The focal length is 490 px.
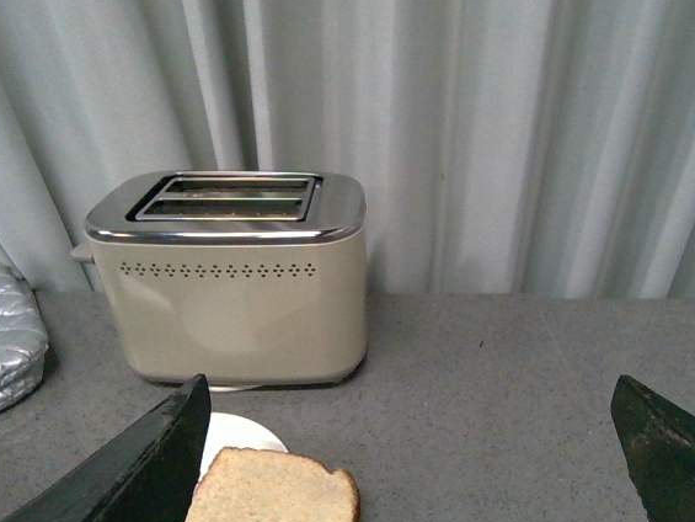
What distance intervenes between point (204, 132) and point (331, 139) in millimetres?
154

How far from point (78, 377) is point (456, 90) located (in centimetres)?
53.5

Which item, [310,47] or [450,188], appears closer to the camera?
[310,47]

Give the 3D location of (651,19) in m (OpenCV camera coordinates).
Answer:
(0.302, -0.241, 0.484)

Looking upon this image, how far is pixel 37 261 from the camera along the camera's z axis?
65.5 centimetres

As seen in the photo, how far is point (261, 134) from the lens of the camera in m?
0.58

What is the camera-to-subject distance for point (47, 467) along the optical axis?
42.6 centimetres

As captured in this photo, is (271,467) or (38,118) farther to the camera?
(38,118)

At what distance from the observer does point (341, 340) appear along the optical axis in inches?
18.52

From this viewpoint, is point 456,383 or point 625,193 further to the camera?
point 625,193

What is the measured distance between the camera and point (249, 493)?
37.1 centimetres

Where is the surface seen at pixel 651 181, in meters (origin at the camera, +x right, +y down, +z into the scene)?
(0.381, -0.100, 0.603)

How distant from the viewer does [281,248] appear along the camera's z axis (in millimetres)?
411

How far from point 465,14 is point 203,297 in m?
0.41

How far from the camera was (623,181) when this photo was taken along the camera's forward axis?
576 millimetres

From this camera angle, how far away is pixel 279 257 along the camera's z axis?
1.361ft

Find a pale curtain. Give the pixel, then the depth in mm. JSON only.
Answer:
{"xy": [520, 123], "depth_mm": 547}

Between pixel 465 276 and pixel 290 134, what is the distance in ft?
1.00
